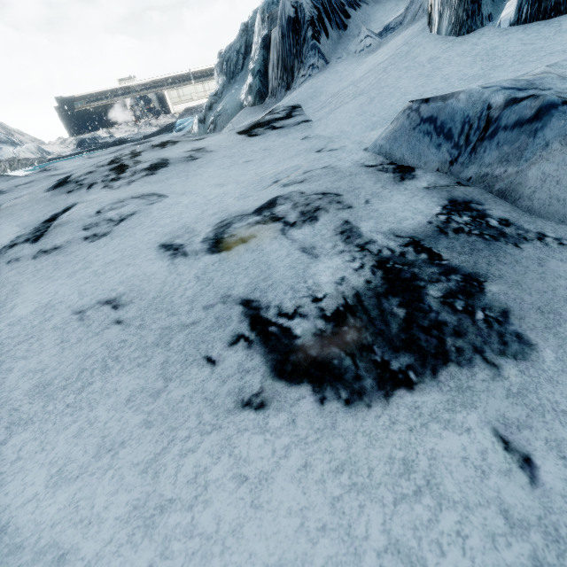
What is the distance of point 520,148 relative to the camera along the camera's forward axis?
6.97 feet

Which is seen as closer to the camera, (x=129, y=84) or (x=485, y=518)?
(x=485, y=518)

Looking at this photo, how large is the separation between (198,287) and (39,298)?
1356mm

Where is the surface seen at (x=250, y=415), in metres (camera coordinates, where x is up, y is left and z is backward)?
(-0.48, 0.12, -1.03)

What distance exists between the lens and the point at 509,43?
146 inches

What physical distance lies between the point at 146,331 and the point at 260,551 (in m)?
1.12

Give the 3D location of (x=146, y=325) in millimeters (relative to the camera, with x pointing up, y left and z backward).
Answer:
(-233, 758, -1570)

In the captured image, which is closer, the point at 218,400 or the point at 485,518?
the point at 485,518

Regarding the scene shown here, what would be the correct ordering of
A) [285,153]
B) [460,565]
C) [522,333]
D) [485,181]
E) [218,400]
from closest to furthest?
[460,565] < [218,400] < [522,333] < [485,181] < [285,153]

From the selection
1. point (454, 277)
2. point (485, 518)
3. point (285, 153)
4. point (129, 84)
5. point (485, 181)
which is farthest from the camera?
point (129, 84)

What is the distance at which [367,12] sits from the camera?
9180 mm

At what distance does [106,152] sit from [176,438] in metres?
16.8

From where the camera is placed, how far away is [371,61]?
6.62 metres

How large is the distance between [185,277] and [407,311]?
1.34m

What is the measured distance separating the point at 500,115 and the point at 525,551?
2728 mm

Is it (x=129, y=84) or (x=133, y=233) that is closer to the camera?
(x=133, y=233)

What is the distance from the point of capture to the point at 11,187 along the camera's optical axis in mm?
8883

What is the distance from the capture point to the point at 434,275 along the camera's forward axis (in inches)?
59.2

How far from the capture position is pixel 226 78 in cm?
1304

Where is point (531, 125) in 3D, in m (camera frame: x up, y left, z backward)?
(1.14, -1.79, -2.05)

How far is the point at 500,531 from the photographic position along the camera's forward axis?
29.4 inches

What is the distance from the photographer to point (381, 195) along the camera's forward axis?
2.32 m

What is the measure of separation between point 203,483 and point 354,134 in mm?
4431
